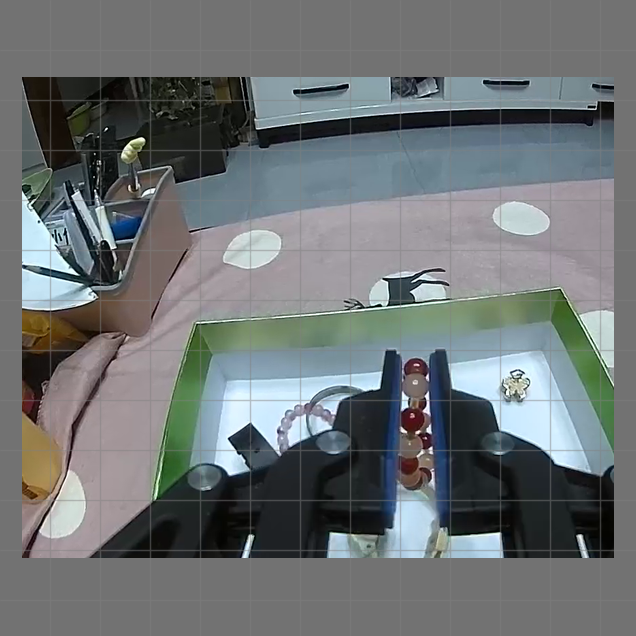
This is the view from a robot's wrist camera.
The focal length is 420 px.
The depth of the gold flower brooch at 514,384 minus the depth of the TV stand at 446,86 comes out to -126 cm.
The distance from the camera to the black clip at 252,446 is 25 cm.
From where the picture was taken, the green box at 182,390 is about 27 cm away.
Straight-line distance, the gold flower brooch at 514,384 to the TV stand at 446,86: 168 cm.
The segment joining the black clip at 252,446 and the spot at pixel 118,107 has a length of 364 cm.
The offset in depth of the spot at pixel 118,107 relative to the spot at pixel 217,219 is 153 cm.
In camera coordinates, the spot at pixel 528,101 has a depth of 157 cm.
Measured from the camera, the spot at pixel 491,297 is 28 cm away.
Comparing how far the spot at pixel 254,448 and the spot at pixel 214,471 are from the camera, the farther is the spot at pixel 254,448.
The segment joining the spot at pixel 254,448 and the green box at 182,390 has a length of 6 cm.
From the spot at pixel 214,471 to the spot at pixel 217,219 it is 142 cm.
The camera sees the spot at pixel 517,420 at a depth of 28 cm.
